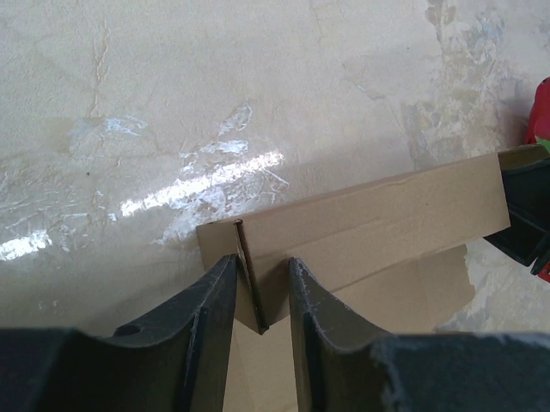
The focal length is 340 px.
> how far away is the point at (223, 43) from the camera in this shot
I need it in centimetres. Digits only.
24.0
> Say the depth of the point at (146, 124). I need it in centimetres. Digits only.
21.5
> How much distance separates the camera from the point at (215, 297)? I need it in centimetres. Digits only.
9.7
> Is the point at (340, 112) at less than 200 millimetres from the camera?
no
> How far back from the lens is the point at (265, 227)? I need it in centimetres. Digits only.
14.6
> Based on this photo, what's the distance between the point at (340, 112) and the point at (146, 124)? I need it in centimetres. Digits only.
15.1
